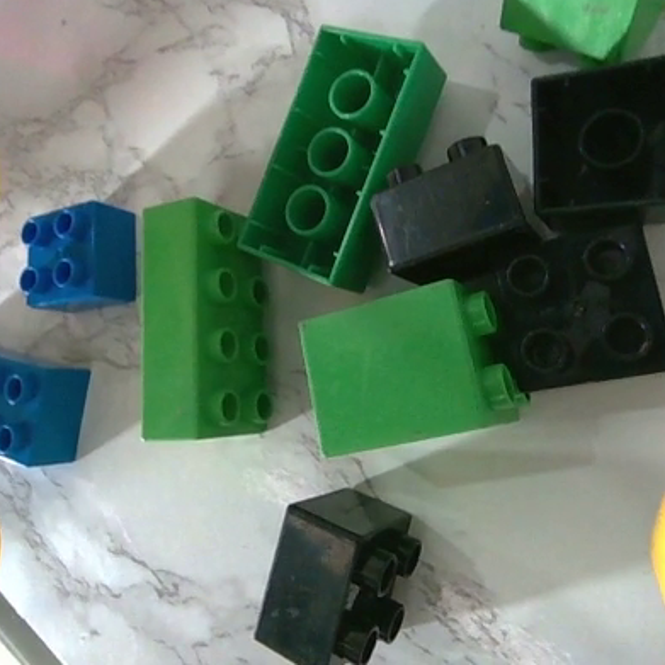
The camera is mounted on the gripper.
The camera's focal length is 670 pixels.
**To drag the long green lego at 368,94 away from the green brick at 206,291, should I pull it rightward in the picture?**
Yes.

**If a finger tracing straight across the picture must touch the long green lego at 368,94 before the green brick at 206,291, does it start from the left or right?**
Right.

